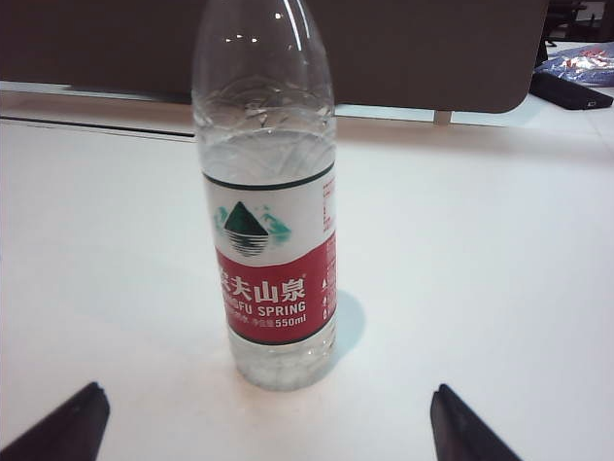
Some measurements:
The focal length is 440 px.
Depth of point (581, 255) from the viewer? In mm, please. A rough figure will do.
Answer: 347
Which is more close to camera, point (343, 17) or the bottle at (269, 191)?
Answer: bottle at (269, 191)
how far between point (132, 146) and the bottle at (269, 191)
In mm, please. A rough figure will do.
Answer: 465
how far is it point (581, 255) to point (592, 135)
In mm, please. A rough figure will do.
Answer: 299
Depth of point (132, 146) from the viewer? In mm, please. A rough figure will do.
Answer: 583
